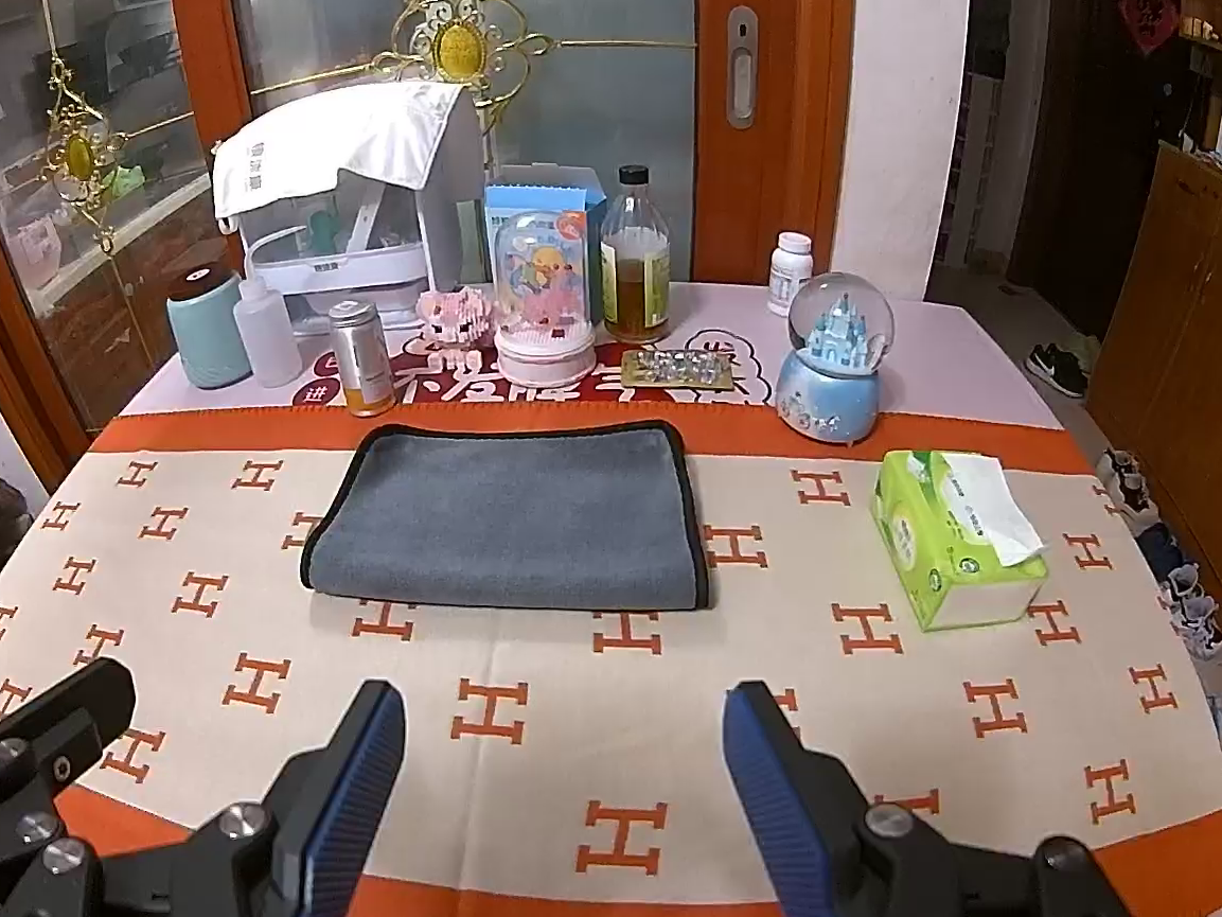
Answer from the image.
Were the snow globe and the pink dome toy swapped, would the camera then see the pink dome toy to the right or left of the snow globe? -> Right.
If this image were projected onto a thin translucent screen, which side of the snow globe would the pink dome toy seem to be on, right or left, to someone standing beside the projector? -> Left.
